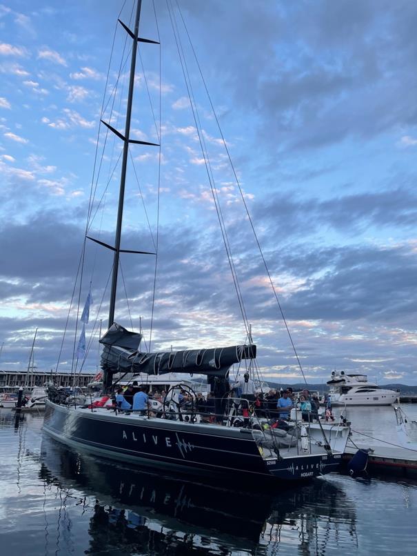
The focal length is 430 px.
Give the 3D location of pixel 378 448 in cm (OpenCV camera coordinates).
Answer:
(661, 665, 1664)

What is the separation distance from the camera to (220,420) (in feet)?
42.0

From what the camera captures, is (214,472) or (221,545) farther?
(214,472)

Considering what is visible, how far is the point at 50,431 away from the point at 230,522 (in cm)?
1508

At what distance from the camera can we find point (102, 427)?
14.8 m

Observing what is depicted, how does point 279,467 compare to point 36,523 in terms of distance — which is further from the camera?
point 279,467

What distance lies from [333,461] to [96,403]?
8.99 meters

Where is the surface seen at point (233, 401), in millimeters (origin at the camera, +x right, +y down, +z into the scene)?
(765, 3812, 13156)

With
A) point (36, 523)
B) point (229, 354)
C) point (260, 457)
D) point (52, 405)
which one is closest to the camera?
point (36, 523)

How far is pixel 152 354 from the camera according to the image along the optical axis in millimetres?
15102

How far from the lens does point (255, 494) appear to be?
35.9ft

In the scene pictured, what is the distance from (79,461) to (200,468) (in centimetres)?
583

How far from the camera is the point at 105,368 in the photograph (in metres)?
17.4

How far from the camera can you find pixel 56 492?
11219 mm

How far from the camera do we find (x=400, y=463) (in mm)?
13867

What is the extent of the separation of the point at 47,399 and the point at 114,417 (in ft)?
35.8

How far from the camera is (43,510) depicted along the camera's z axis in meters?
9.56

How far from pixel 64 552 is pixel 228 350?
6.72 m

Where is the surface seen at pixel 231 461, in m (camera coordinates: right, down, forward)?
(0.59, 4.79, 11.12)

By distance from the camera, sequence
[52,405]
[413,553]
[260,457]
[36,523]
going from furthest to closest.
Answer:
1. [52,405]
2. [260,457]
3. [36,523]
4. [413,553]

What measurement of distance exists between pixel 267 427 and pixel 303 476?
4.86ft

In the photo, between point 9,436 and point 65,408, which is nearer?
point 65,408

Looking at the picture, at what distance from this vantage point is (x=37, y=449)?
1895 cm
